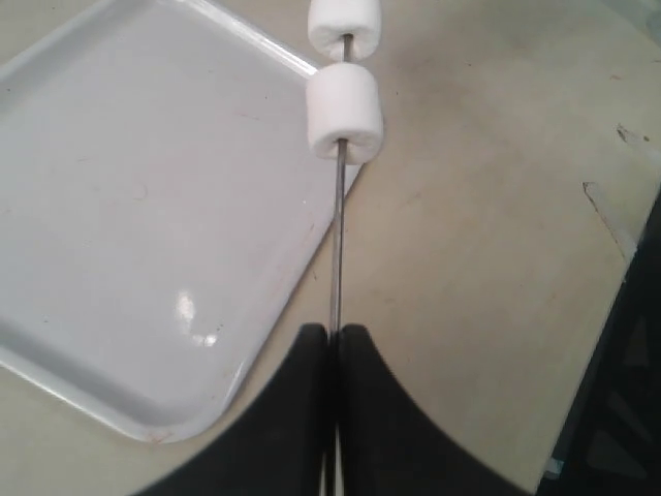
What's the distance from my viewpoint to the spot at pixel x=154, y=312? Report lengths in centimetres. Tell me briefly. Close to 24.4 cm.
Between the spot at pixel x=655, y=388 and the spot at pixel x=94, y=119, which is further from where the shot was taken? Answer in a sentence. I think the spot at pixel x=655, y=388.
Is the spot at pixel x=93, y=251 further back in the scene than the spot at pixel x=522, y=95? No
